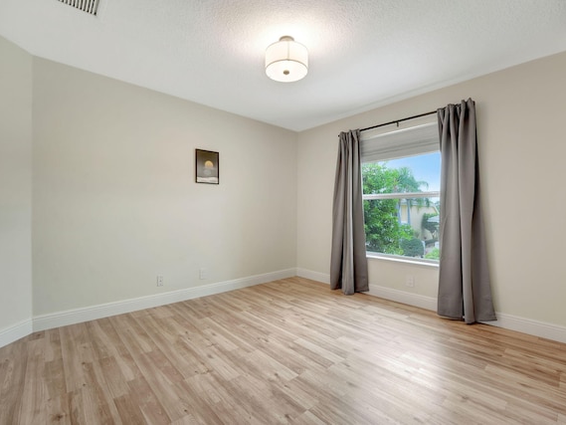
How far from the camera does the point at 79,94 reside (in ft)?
8.39

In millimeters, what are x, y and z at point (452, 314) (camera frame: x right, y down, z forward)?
(1754, 1054, 2687)

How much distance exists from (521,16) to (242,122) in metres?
3.06

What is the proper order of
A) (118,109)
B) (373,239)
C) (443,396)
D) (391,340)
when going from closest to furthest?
(443,396)
(391,340)
(118,109)
(373,239)

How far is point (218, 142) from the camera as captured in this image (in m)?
3.59

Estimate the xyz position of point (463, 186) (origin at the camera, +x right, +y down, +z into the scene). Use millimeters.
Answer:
(1836, -263, 2643)

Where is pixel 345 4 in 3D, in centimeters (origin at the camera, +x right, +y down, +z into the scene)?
(42, -141, 175)

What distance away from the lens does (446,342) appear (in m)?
2.22

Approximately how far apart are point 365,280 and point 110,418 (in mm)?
2979

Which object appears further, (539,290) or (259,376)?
(539,290)

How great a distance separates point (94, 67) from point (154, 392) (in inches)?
115

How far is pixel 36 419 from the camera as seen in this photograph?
1.37 metres

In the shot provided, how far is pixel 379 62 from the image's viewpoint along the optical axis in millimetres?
2424

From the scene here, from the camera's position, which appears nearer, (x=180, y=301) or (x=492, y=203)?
(x=492, y=203)

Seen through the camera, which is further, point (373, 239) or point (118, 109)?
point (373, 239)

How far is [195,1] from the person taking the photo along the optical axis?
1.74 m

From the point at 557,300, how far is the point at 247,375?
8.80 feet

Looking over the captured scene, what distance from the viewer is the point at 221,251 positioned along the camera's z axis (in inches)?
143

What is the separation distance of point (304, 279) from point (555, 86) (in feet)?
12.0

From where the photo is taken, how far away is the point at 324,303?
126 inches

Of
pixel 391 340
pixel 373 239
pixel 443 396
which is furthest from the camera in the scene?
pixel 373 239

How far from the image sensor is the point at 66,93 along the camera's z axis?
250 centimetres

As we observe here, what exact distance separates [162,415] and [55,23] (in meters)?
2.82
